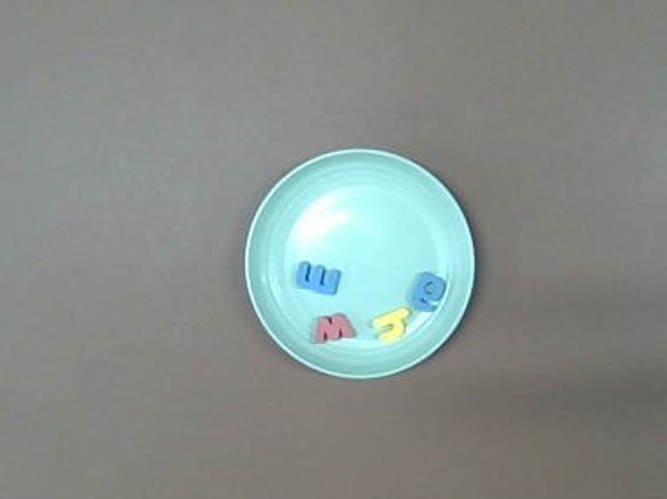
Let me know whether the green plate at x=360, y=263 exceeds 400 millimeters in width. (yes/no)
No.
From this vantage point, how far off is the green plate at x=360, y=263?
61.4 centimeters, roughly.
